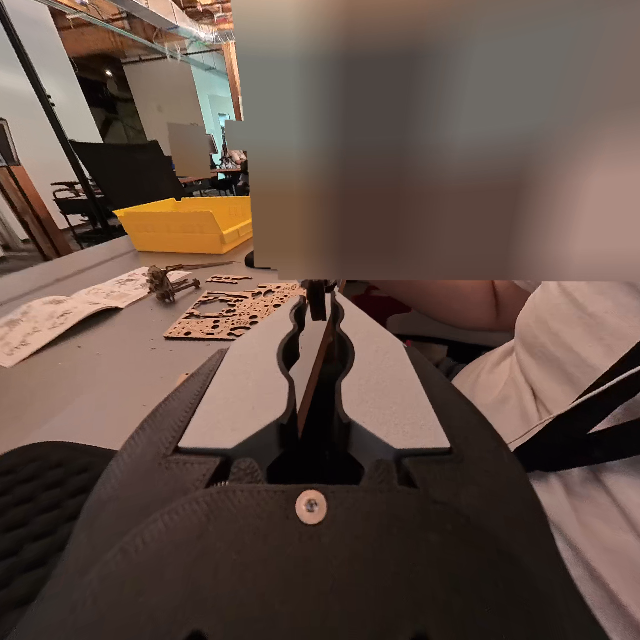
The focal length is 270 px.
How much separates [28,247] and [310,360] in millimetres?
5314

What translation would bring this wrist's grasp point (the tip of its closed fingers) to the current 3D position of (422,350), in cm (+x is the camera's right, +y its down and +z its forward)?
(51.4, 16.9, 119.3)

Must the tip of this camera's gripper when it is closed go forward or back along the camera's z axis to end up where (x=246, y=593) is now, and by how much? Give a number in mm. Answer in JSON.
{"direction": "back", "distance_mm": 112}

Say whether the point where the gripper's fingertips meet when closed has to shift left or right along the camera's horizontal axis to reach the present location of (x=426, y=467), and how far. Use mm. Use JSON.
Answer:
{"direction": "right", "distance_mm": 24}

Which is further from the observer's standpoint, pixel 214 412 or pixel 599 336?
pixel 599 336

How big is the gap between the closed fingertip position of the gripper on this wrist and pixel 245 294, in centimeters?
31.7

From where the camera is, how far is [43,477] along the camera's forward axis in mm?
186

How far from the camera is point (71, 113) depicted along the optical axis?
440.3cm

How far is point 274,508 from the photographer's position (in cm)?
5.0

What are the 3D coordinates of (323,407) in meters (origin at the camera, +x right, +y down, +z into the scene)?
(0.004, 0.088, 0.270)

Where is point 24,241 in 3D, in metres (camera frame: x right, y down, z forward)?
(-4.168, -1.113, 3.792)

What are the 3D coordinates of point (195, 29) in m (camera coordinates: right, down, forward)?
(-2.137, -4.980, 4.608)

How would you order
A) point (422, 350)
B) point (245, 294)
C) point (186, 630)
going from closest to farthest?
1. point (186, 630)
2. point (245, 294)
3. point (422, 350)

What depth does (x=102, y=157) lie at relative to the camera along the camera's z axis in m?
1.000

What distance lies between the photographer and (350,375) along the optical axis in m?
0.084

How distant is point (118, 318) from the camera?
0.408 meters

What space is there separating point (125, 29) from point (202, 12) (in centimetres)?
144.9

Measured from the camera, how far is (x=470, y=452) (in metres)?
0.063

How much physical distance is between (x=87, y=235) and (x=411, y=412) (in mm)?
2978

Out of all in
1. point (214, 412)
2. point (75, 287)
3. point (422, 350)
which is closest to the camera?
point (214, 412)

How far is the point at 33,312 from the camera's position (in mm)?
407

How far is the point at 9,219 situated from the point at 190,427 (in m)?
5.538

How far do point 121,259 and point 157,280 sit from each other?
0.339 meters

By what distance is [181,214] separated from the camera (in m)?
0.604

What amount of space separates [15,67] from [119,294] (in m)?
6.067

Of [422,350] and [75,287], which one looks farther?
[422,350]
